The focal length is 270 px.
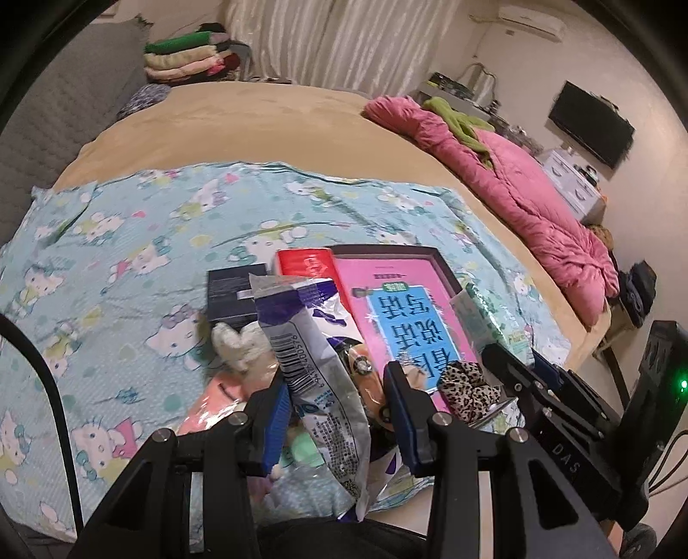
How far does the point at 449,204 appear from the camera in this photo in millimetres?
655

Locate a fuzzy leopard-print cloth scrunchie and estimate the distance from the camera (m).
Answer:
(467, 387), 0.317 m

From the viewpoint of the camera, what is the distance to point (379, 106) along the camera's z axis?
937mm

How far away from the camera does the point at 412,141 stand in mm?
948

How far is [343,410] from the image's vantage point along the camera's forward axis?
0.102 m

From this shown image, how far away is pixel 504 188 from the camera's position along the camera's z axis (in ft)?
2.427

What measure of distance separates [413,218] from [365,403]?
53.8 cm

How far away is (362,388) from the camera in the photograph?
106 mm

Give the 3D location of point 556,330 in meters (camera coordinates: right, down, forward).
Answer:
(0.515, 0.072, 0.476)

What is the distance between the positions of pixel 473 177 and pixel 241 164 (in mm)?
753

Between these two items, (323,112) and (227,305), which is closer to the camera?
(227,305)

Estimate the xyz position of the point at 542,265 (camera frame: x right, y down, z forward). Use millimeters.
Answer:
(635, -112, 651)

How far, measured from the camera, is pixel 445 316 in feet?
1.342

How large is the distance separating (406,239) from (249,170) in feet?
1.230

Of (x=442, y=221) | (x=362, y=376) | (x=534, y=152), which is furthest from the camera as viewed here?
(x=534, y=152)

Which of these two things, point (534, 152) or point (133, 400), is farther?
point (534, 152)

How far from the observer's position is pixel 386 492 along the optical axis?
9.80 inches

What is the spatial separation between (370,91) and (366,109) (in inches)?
75.73
